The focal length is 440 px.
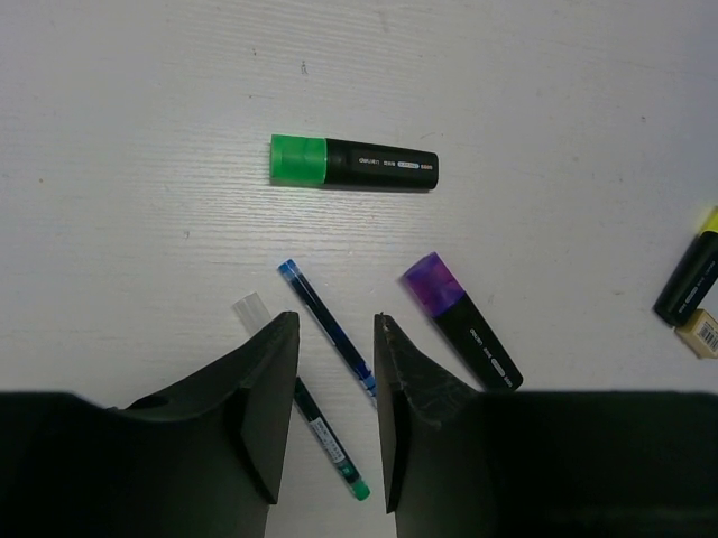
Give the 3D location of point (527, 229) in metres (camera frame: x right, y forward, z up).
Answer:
(0.123, 0.304, 0.031)

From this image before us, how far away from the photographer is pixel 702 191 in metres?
0.34

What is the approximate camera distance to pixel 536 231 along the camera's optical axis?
305 mm

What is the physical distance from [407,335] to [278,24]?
0.21 metres

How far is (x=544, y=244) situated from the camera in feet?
1.00

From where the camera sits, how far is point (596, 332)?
313mm

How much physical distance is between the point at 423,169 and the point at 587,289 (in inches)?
5.89

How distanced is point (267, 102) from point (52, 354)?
0.19 meters

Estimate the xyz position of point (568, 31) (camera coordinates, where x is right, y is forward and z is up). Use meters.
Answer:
(0.159, 0.317, 0.176)

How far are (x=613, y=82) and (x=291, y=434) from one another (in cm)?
33.8

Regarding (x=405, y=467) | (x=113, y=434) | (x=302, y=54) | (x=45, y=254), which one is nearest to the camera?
(x=113, y=434)

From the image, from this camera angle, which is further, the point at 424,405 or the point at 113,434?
the point at 424,405

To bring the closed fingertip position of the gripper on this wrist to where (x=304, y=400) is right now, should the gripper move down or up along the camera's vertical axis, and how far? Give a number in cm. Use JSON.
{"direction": "down", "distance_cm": 5.8}

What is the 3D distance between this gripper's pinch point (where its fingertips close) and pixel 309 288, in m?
0.12

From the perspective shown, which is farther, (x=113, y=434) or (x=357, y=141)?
(x=357, y=141)

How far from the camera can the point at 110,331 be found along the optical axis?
9.64 inches

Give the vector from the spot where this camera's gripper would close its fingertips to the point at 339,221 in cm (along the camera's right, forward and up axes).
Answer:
(-0.2, 12.6, 4.9)

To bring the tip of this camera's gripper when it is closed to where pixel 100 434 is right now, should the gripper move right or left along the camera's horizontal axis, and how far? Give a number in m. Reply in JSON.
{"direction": "left", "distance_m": 0.019}

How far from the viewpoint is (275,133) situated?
0.27m

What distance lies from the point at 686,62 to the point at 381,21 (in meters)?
0.25

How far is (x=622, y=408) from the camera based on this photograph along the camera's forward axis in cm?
3.3

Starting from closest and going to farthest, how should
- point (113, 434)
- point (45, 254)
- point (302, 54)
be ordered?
point (113, 434) → point (45, 254) → point (302, 54)

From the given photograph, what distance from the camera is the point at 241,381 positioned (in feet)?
0.29

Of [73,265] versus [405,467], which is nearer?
[405,467]

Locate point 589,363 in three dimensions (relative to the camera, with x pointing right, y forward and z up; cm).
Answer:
(17.0, 31.0, -6.4)

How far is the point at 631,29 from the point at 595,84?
56mm

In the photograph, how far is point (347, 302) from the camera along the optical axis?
27.5cm
